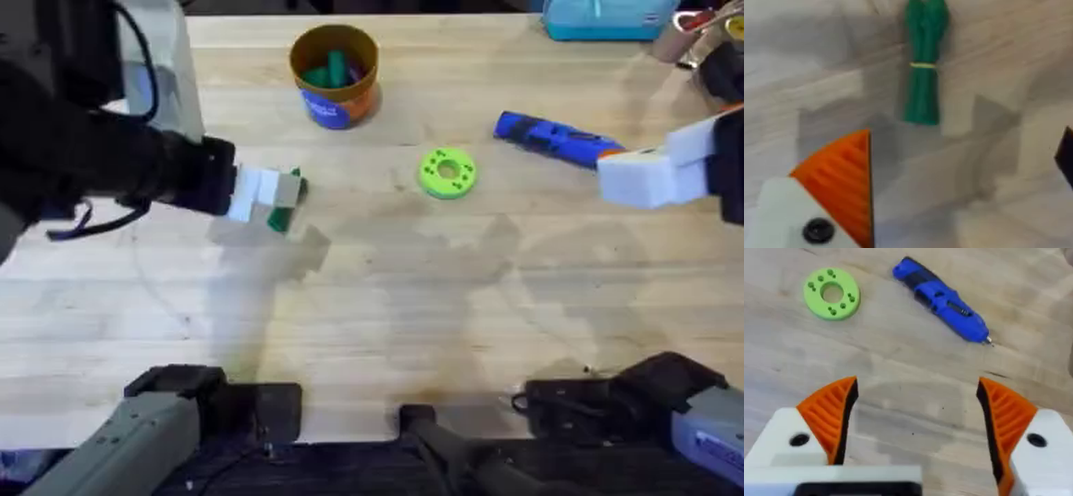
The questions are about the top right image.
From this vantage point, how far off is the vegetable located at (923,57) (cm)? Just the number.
32.8

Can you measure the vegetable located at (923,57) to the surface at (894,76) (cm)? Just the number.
3.0

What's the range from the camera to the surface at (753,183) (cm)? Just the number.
32.1

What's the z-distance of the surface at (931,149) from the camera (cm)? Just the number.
34.9

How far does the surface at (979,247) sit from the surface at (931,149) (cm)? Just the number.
10.0

